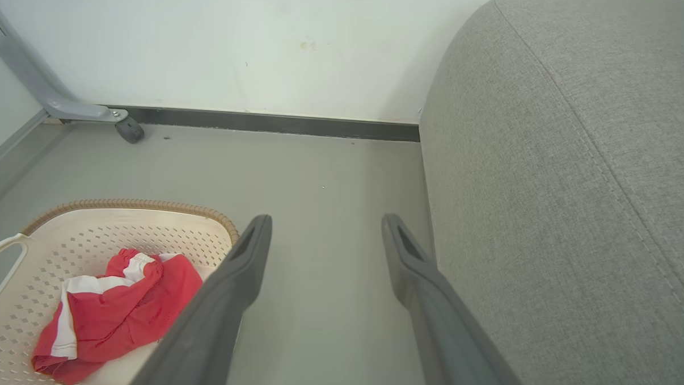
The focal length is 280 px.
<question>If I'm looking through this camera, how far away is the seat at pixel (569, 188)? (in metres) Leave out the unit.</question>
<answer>0.181</answer>
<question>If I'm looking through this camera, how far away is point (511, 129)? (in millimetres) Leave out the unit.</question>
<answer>246</answer>
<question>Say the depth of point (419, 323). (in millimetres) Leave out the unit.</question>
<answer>69</answer>
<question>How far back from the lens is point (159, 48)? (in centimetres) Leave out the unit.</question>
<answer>56.1</answer>
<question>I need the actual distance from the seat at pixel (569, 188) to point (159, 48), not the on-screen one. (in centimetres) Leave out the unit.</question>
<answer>71.1</answer>
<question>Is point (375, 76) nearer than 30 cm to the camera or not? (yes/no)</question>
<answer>no</answer>
